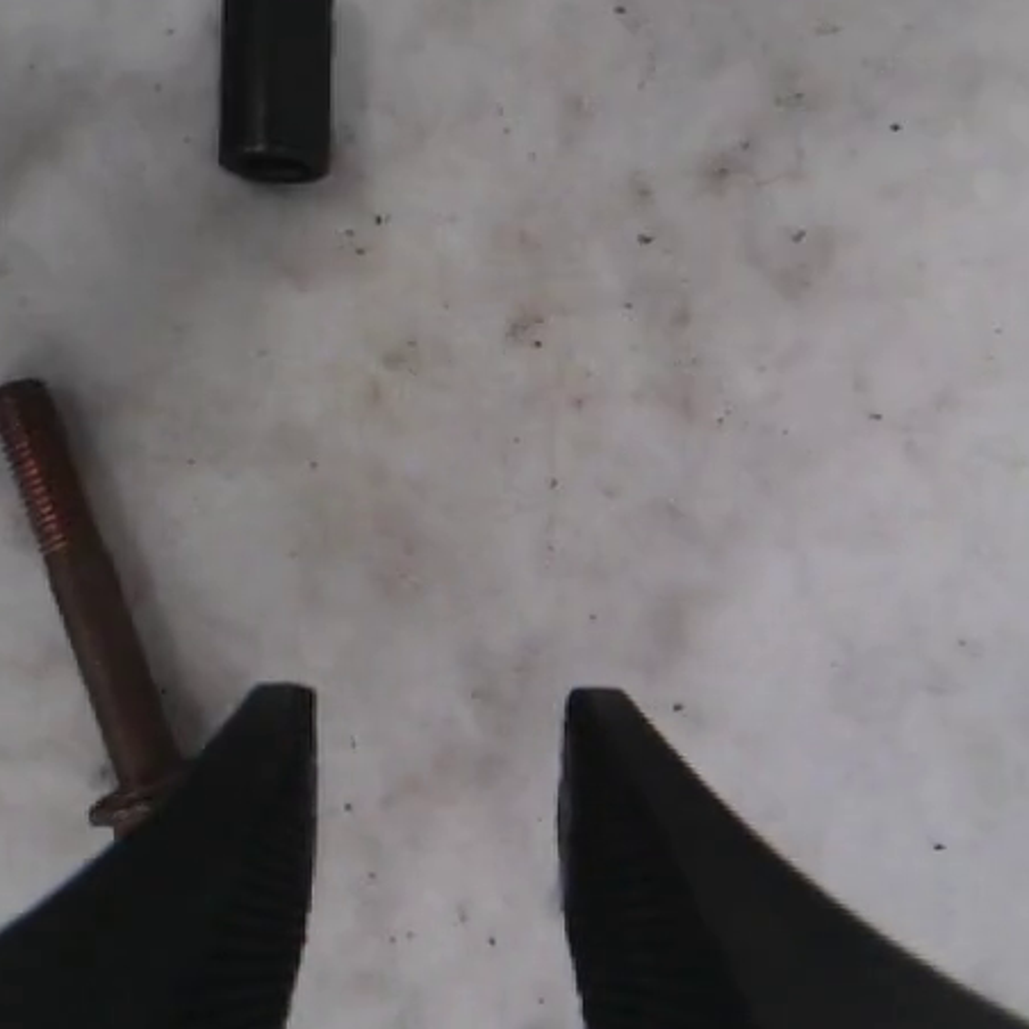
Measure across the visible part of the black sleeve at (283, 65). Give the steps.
Actual span ≈ 1.7 cm
Edge pixels: (222, 64), (331, 66)
Span in pixels = √((331 − 222)² + (66 − 64)²) = 109 px
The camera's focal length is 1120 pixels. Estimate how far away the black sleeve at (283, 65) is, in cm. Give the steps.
Depth = focal length × actual span / span in pixels = 1120 × 1.7 / 109 = 17.5 cm
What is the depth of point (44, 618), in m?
0.18
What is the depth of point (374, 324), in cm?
19.0
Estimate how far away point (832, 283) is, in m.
0.21
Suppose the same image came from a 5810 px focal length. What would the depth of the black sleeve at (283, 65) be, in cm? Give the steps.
Depth = focal length × actual span / span in pixels = 5810 × 1.7 / 109 = 90.6 cm
